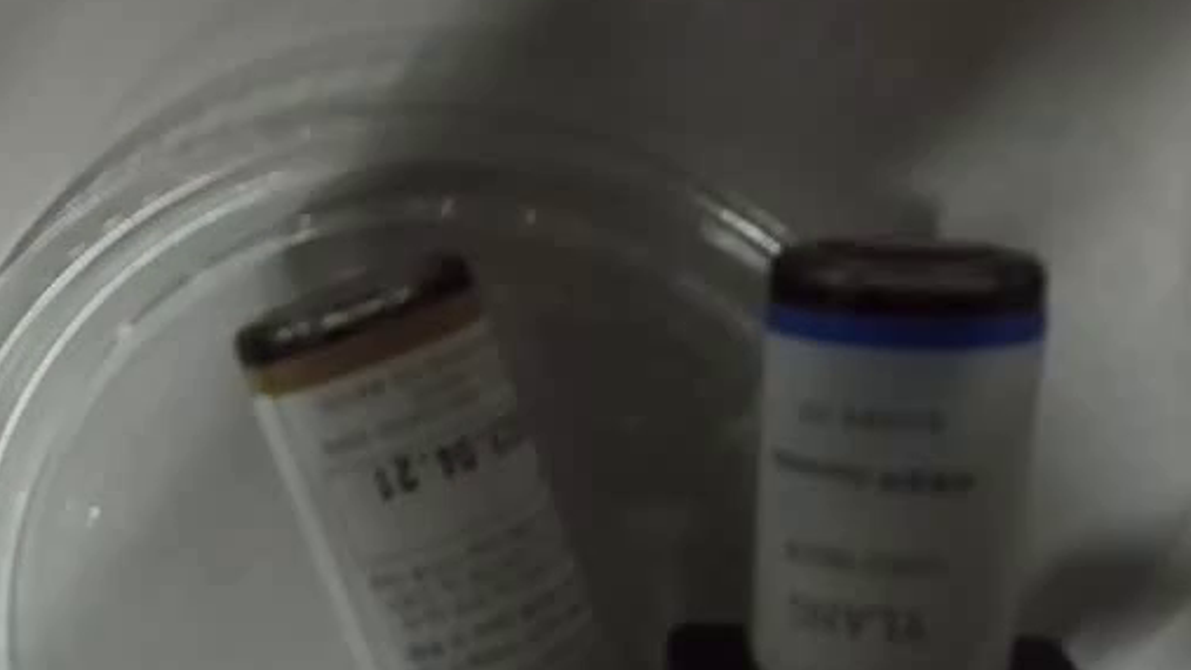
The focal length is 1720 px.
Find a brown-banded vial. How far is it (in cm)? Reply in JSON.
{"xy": [372, 363], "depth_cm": 15.7}
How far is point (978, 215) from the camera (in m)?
0.178
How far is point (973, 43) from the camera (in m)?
0.173
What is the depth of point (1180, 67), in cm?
17.3
